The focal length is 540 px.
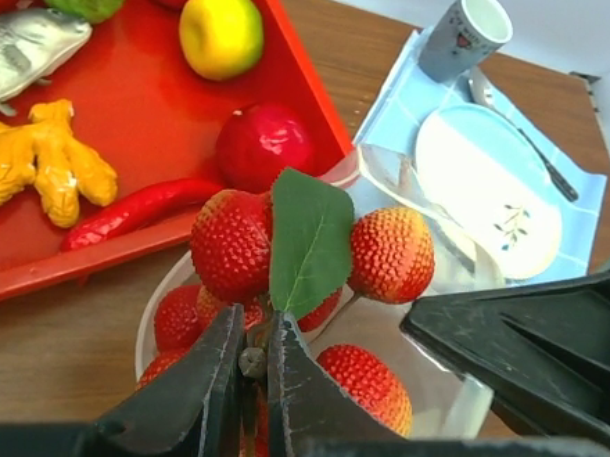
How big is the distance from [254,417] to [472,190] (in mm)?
502

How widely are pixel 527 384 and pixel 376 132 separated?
391 millimetres

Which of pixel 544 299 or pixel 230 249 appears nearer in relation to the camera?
pixel 230 249

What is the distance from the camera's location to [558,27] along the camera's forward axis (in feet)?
2.397

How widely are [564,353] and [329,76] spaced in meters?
0.421

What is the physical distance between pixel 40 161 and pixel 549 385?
13.24 inches

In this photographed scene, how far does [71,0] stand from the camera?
0.394 m

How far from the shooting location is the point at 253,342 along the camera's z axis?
0.139 meters

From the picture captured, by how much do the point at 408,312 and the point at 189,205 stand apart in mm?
246

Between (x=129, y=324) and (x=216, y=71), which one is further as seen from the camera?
(x=216, y=71)

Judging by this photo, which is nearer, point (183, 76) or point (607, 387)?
point (607, 387)

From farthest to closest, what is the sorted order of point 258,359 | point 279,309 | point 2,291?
1. point 2,291
2. point 279,309
3. point 258,359

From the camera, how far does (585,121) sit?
77.0 cm

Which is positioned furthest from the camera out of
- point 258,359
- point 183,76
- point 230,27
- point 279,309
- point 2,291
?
point 183,76

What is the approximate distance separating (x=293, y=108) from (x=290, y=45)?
0.167 feet

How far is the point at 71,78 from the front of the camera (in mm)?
419

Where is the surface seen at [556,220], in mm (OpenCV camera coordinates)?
(292, -9, 634)

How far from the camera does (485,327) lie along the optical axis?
0.206 meters

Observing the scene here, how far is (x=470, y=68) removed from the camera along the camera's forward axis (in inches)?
24.27

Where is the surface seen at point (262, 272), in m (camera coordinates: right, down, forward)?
(-0.013, 0.013, 0.163)

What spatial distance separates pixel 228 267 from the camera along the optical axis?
16.3cm

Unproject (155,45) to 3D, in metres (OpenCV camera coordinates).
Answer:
(-0.130, -0.160, 0.468)

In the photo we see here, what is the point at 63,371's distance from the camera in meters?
0.347
